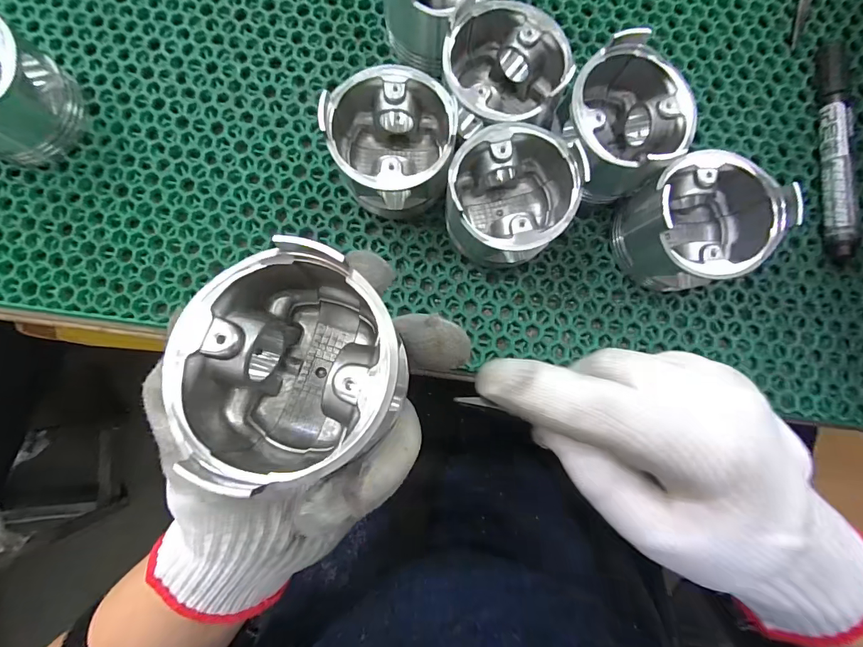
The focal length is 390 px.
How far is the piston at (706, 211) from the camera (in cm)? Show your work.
Opposite edges: (614, 219), (803, 219)
Actual size ≈ 11.0 cm
Apparent size = 803 - 614 = 189 px
Depth = focal length · actual size / apparent size = 390 · 11.0 / 189 = 22.7 cm
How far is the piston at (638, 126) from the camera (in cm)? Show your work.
Opposite edges: (649, 28), (587, 202)
Actual size ≈ 10.9 cm
Apparent size = √((649 - 587)² + (202 - 28)²) = 185 px
Depth = focal length · actual size / apparent size = 390 · 10.9 / 185 = 23.0 cm
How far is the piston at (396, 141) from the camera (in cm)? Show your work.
Opposite edges: (387, 64), (387, 218)
Actual size ≈ 9.1 cm
Apparent size = 218 - 64 = 154 px
Depth = focal length · actual size / apparent size = 390 · 9.1 / 154 = 23.0 cm
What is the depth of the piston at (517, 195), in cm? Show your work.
Opposite edges: (517, 122), (517, 265)
Actual size ≈ 8.5 cm
Apparent size = 265 - 122 = 143 px
Depth = focal length · actual size / apparent size = 390 · 8.5 / 143 = 23.2 cm
